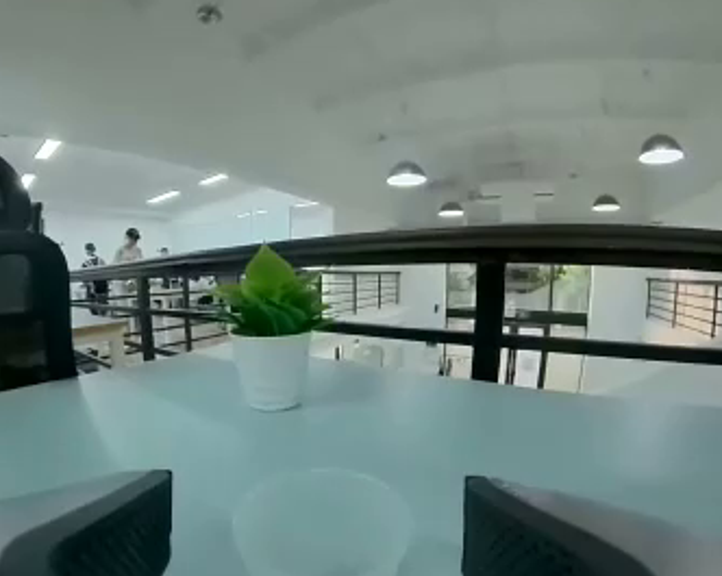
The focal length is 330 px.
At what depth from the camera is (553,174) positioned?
5.101m

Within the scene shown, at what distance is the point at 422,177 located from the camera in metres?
3.968

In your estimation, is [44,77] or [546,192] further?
[546,192]

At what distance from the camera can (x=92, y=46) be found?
188.9 cm

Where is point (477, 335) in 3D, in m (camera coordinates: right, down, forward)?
(0.250, 0.099, 0.691)

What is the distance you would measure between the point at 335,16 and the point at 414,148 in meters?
2.520

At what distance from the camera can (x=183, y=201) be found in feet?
15.363

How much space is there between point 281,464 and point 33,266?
492mm

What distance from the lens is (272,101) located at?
12.293ft

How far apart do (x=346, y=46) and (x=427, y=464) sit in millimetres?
4117

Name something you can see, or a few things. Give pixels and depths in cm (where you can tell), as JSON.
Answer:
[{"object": "clear plastic cup", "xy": [322, 561]}, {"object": "railing", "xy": [596, 246], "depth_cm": 58.4}, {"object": "small potted plant", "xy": [270, 340], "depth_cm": 36.1}]

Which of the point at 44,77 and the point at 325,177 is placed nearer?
the point at 44,77

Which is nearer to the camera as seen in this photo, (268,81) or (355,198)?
(268,81)

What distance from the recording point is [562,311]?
5997 mm

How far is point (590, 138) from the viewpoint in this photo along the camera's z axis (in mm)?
4165

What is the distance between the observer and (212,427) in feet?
1.075

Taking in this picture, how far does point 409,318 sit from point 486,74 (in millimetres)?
4599

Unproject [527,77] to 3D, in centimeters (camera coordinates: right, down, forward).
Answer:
(200.9, -250.3, 347.4)
